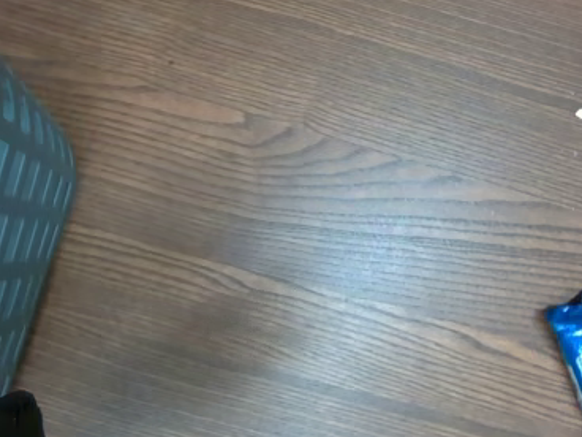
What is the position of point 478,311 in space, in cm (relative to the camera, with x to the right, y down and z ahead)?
(15.5, 7.7, 41.6)

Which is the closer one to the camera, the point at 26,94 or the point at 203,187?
the point at 26,94

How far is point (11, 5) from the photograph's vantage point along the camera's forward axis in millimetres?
421

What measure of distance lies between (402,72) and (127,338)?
12.21 inches

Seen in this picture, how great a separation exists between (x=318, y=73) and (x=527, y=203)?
206mm

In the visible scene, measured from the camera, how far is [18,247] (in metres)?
0.305

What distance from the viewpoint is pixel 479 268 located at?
42.0 cm

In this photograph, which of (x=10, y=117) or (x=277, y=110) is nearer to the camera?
(x=10, y=117)

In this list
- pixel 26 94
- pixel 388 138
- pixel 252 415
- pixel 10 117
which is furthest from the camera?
pixel 388 138

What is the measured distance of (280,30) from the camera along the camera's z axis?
430 millimetres

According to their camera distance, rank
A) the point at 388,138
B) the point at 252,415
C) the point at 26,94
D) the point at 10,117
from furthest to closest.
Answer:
the point at 388,138, the point at 252,415, the point at 26,94, the point at 10,117

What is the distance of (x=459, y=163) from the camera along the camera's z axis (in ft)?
1.401

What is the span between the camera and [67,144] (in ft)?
1.223

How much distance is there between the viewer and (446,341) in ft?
1.355

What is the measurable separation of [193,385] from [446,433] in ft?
0.682

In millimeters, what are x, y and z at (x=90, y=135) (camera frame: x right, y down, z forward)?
(-158, -65, 414)

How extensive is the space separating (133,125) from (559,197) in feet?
1.172

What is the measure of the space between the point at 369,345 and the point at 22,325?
0.258 metres

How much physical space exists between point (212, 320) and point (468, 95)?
0.925 ft

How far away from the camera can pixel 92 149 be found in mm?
413

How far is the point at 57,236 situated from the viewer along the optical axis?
0.387 m

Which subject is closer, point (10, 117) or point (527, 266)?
point (10, 117)

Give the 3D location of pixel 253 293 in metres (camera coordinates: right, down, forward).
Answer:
(-0.029, 0.060, 0.409)
